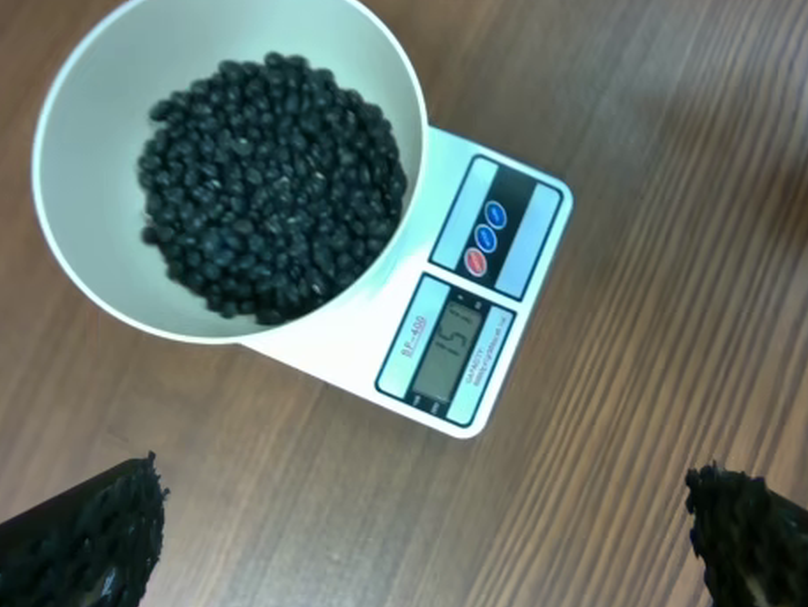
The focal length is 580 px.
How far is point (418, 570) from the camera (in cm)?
30.2
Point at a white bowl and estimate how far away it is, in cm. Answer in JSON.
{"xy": [210, 18], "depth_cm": 26.7}
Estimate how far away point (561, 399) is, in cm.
31.5
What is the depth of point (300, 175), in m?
0.291
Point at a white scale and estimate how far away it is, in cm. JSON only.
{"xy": [413, 343], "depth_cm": 30.1}
